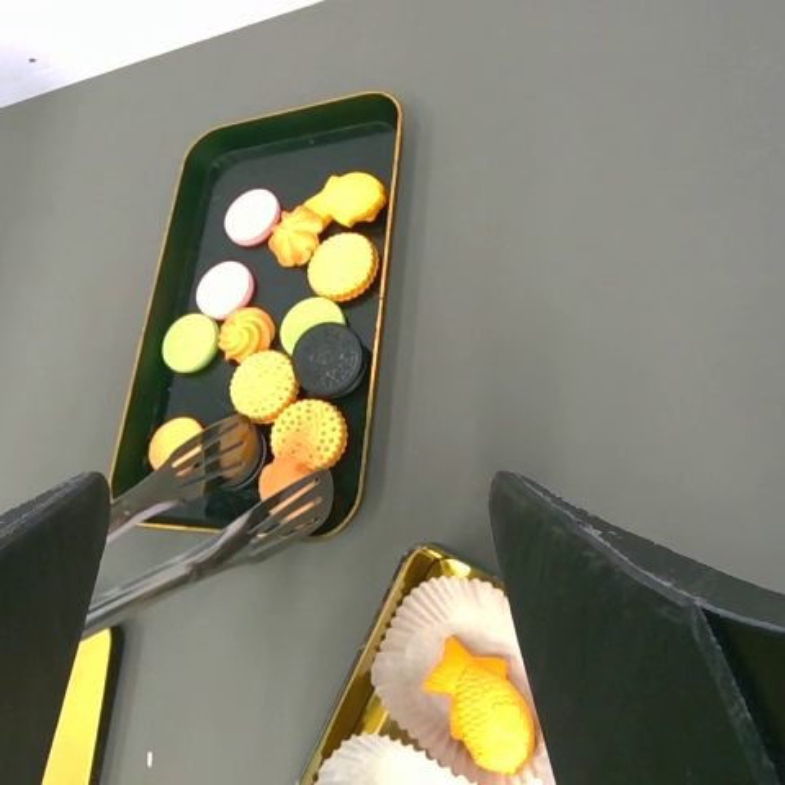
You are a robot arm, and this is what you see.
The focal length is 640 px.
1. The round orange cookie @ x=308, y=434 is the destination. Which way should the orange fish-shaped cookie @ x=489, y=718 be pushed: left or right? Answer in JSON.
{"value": "left"}
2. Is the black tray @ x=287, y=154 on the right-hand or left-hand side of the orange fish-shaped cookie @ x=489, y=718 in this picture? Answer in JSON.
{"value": "left"}
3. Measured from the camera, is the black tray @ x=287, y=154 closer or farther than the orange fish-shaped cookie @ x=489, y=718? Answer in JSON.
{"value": "farther"}
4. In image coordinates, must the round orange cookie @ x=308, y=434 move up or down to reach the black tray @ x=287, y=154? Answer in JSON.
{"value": "up"}
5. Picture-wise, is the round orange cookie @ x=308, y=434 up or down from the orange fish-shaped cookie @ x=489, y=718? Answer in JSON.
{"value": "up"}
